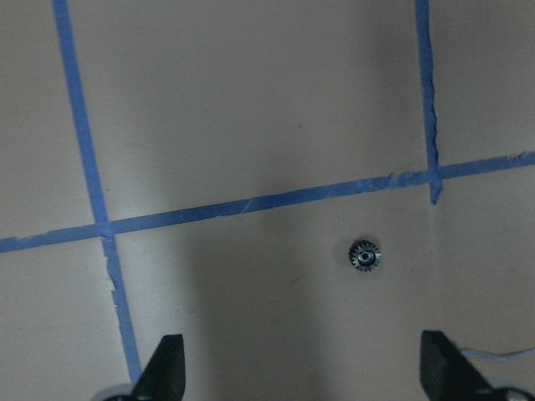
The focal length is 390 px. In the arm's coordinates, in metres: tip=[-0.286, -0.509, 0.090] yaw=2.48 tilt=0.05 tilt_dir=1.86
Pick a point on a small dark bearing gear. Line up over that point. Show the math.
Small dark bearing gear: pixel (364, 255)
Going straight down, the gripper lands at: (280, 254)
Gap right in the image ≈ 0.062 m
Gap up in the image ≈ -0.002 m
Image right, in the arm's axes = (cos(yaw), sin(yaw)) = (cos(2.48), sin(2.48)) = (-0.789, 0.614)
Image up, in the arm's axes = (-sin(yaw), cos(yaw)) = (-0.614, -0.789)
Move = gap right · image right + gap up · image up = 0.062 · (-0.789, 0.614) + (-0.002) · (-0.614, -0.789) = (-0.048, 0.040) m
Target = tip + move = (-0.286, -0.509) + (-0.048, 0.040) = (-0.334, -0.469) m
Distance to move = √((-0.048)² + 0.040²) = 0.062 m
Lined up already (within 0.02 m)? 0.062 ≥ 0.02, so no
